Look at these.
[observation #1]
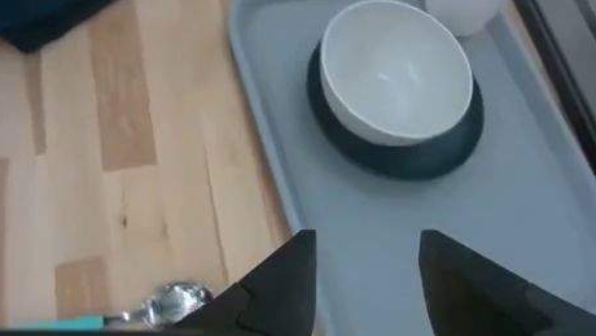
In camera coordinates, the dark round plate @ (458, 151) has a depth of 42.9 cm.
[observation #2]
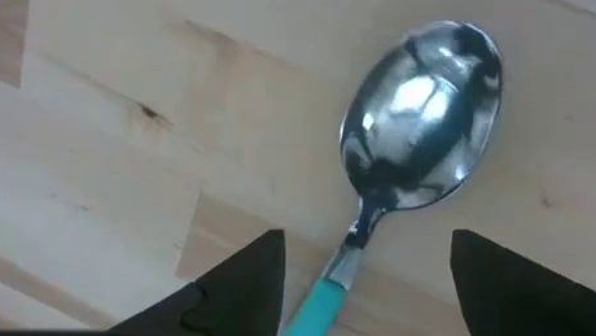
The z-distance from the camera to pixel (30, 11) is 14.3 cm.
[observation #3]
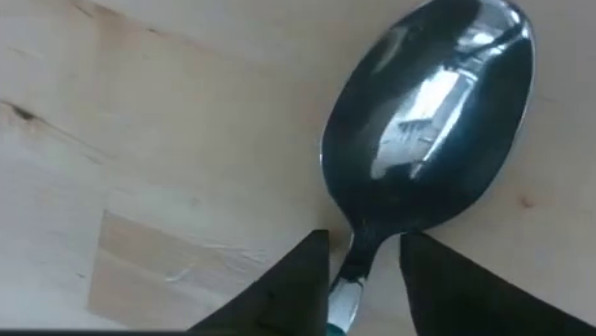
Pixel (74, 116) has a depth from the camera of 10.8 cm.
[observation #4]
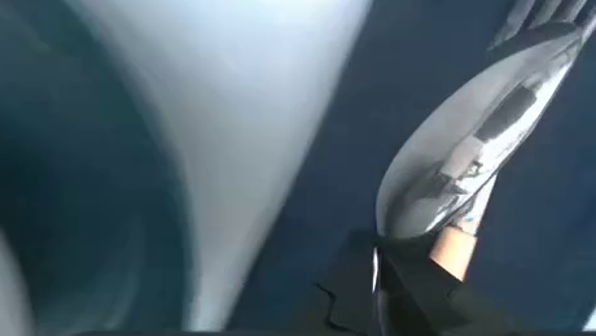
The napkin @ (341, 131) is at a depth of 13.7 cm.
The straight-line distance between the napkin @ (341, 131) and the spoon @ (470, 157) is 4.7 cm.
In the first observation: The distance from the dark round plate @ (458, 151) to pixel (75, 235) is 36.5 cm.
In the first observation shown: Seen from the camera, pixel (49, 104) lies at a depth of 40.4 cm.
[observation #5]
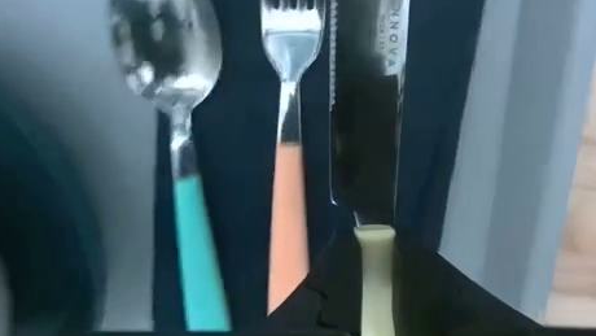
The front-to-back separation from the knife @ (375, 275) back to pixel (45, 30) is 9.2 cm.
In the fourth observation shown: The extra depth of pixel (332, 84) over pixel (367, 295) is 6.3 cm.
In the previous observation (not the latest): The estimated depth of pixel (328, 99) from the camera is 13.4 cm.
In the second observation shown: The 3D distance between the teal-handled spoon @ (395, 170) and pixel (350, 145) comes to 1.4 cm.
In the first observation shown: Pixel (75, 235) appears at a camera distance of 36.6 cm.
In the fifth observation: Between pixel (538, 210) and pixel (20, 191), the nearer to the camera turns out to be pixel (538, 210).
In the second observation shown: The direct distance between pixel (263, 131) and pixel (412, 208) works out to 5.1 cm.
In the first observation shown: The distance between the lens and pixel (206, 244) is 38.2 cm.
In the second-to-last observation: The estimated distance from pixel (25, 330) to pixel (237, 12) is 13.8 cm.
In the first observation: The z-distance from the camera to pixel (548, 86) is 52.4 cm.
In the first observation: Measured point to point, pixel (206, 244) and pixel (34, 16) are 27.1 cm apart.
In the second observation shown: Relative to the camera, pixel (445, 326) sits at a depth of 13.7 cm.
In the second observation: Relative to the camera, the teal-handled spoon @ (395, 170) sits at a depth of 11.4 cm.
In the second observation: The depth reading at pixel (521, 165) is 11.6 cm.
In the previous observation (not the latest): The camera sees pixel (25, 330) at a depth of 16.1 cm.
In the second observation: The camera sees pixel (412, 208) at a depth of 12.0 cm.
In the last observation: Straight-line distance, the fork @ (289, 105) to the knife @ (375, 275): 9.6 cm.
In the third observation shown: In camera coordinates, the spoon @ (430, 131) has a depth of 8.9 cm.
